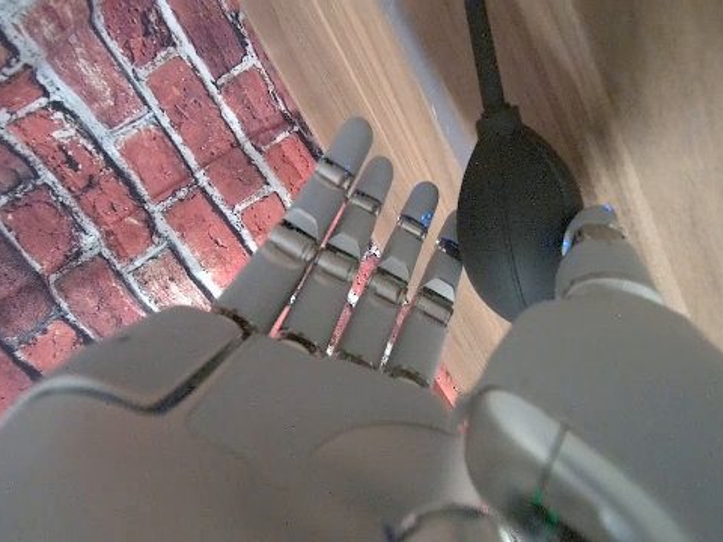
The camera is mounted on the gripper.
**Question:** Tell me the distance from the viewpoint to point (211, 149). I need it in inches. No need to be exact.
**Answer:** The camera is 18 in from point (211, 149).

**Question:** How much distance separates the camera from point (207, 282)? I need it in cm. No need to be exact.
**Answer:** 44 cm.

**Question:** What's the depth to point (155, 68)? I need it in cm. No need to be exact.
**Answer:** Approximately 42 cm.

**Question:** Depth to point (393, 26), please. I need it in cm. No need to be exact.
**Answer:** It's about 21 cm away.

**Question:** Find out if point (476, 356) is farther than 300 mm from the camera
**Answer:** yes

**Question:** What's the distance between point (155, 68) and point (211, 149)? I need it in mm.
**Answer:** About 98 mm.

